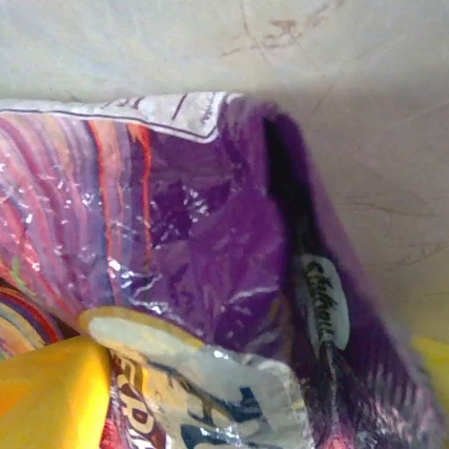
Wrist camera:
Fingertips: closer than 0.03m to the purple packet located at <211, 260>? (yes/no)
No
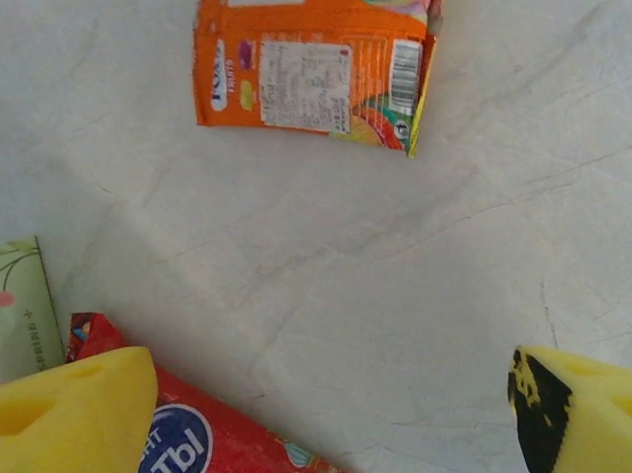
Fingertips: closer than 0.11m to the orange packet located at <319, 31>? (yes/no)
No
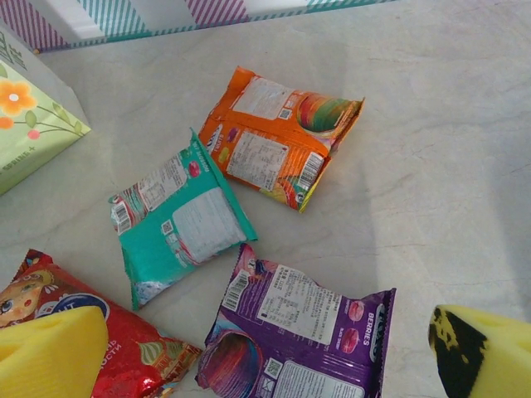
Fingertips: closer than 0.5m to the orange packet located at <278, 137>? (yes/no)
Yes
